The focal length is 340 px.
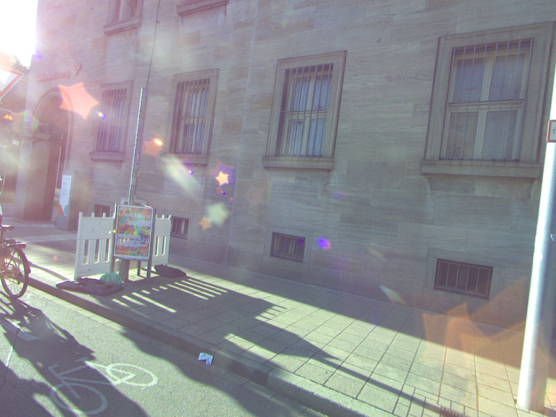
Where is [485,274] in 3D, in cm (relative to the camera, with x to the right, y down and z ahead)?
(350, 107, 600)

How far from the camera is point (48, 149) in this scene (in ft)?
44.6

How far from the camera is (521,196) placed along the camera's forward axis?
18.8ft

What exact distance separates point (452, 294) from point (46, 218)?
49.5 ft

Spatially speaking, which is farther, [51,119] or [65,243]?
[51,119]

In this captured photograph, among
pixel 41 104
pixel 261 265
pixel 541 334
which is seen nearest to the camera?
pixel 541 334

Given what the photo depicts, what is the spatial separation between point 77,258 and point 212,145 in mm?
4080

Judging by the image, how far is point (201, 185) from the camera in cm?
886

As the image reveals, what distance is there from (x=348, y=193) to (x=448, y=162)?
1.84 meters

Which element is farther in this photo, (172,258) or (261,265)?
(172,258)

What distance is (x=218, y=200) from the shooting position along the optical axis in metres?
8.55

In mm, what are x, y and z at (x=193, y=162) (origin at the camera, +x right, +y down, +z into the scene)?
(-2216, -1162, 8877)

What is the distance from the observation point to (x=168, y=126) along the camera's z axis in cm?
951

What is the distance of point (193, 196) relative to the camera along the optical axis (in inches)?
353

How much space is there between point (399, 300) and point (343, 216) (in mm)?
1852

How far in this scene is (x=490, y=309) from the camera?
227 inches

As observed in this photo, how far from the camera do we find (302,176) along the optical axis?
7533mm

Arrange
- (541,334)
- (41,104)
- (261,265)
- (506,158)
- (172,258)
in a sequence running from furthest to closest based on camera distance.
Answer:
(41,104)
(172,258)
(261,265)
(506,158)
(541,334)

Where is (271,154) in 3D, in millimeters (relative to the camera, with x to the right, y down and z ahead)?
(-160, -1191, 7889)

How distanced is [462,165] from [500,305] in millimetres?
2290

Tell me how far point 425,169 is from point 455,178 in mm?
491

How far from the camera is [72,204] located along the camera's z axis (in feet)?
35.9

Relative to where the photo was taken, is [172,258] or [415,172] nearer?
[415,172]
